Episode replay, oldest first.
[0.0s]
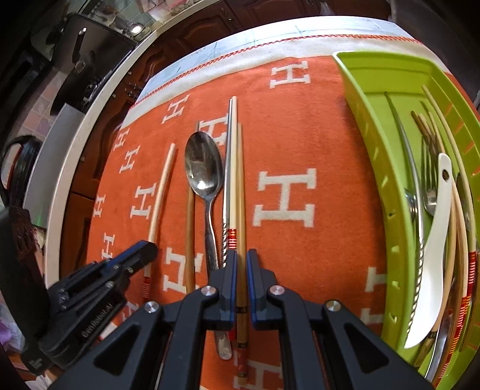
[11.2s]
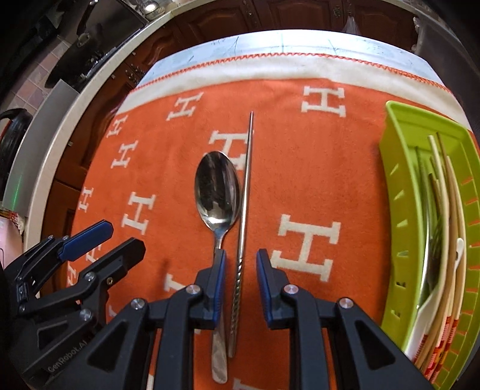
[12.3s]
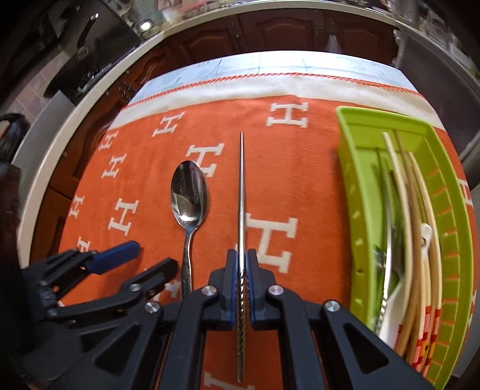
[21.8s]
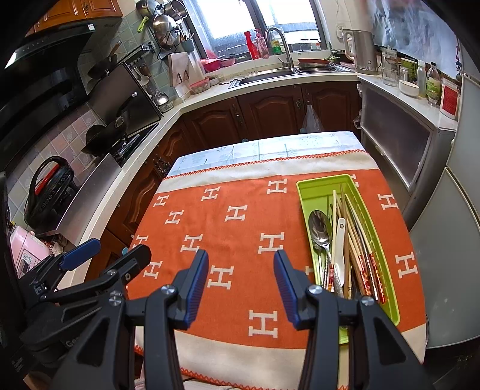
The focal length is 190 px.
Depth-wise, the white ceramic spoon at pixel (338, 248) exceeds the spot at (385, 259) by 2.5 inches.
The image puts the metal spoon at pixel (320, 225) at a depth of 11.4 inches.
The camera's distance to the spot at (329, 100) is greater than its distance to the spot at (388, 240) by 23.2 inches.
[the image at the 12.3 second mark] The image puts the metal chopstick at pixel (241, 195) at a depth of 6.2 inches.
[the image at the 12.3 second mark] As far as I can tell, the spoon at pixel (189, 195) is 6.3 inches from the camera.
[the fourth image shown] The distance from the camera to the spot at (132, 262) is 4.6 inches.
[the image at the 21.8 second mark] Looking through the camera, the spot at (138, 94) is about 29.2 inches away.
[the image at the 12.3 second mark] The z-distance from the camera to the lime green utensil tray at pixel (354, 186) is 4.6 inches.
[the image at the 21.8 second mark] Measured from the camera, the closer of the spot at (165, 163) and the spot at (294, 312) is the spot at (294, 312).
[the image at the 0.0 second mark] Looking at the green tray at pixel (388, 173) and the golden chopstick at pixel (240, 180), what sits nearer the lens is the green tray.
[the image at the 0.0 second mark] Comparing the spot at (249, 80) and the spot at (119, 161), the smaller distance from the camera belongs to the spot at (249, 80).
